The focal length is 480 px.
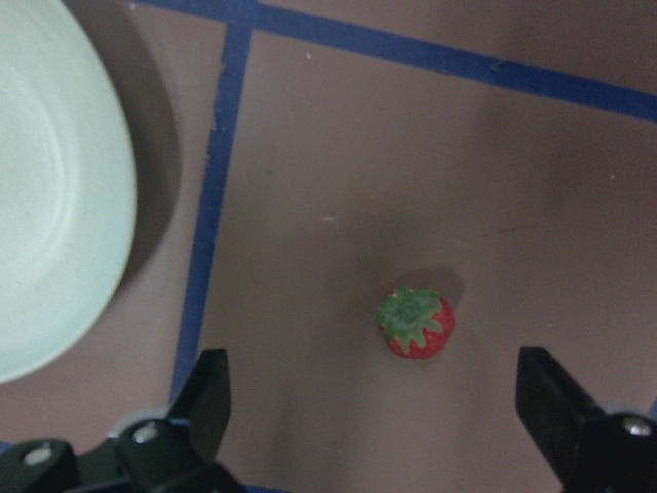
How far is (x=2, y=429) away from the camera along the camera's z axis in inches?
9.38

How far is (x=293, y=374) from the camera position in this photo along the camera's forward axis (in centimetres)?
22.3

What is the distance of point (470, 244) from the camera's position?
0.20 meters

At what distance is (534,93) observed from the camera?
0.18 m

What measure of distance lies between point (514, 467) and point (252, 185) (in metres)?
0.19

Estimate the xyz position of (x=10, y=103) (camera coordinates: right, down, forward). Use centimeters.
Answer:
(-11.8, -5.1, 17.3)

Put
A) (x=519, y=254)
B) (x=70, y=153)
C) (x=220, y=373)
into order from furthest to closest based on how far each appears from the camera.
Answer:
(x=519, y=254)
(x=70, y=153)
(x=220, y=373)

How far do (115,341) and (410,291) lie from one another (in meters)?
0.14

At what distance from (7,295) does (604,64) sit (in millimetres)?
250

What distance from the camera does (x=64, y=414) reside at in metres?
0.23

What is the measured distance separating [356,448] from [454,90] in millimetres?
172

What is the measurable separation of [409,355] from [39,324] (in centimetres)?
16.0

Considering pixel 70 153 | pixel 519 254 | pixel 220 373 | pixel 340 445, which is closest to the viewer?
pixel 220 373

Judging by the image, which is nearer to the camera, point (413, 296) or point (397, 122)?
point (397, 122)

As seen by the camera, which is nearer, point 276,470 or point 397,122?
point 397,122

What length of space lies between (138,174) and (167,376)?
9.6cm

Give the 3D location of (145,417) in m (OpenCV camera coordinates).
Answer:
(-0.041, 0.037, 0.102)

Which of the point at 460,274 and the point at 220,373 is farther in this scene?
the point at 460,274

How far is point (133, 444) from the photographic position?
93 mm

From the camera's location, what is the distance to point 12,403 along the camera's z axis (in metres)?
0.23

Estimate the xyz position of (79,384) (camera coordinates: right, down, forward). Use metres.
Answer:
(-0.122, 0.066, 0.227)

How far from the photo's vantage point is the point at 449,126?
18.1cm

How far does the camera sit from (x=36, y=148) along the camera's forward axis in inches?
7.01
